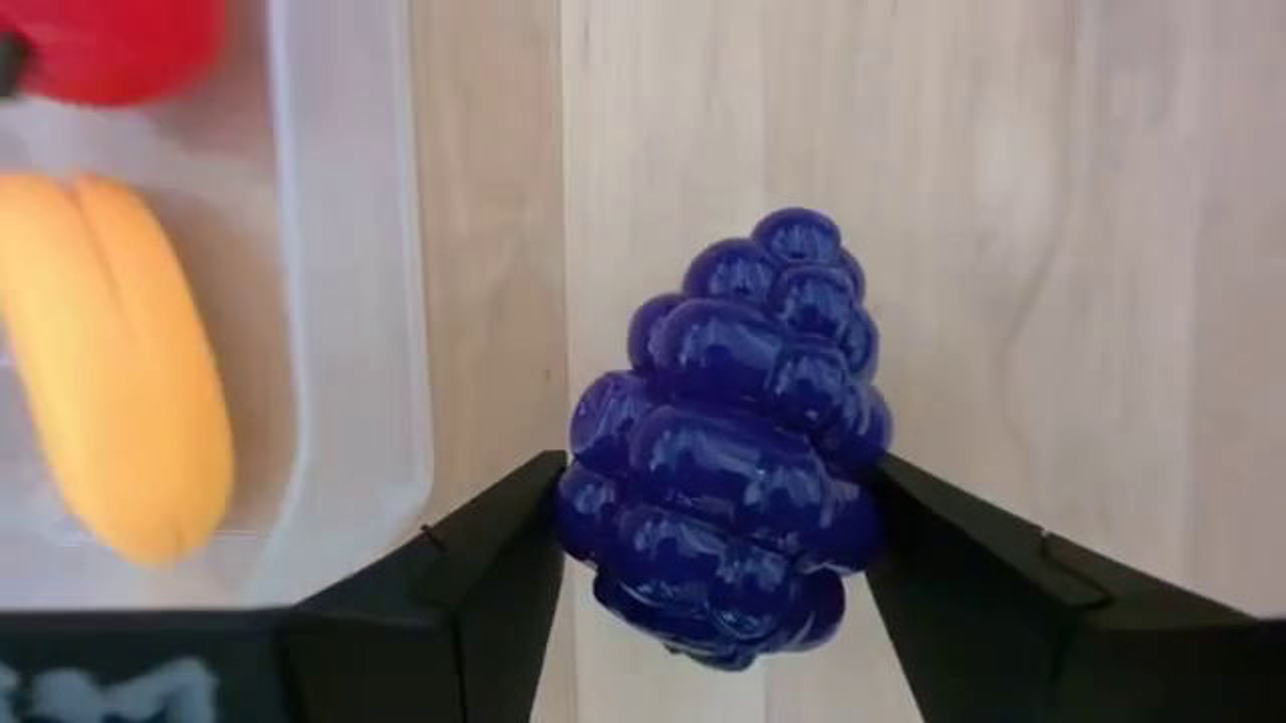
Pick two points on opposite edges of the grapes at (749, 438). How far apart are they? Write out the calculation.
Real span ≈ 4.8 cm
Endpoints: (572, 420), (886, 452)
Span in the image = √((886 - 572)² + (452 - 420)²) = 316 px
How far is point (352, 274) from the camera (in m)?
0.165
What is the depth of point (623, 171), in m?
0.157
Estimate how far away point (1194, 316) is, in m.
0.149
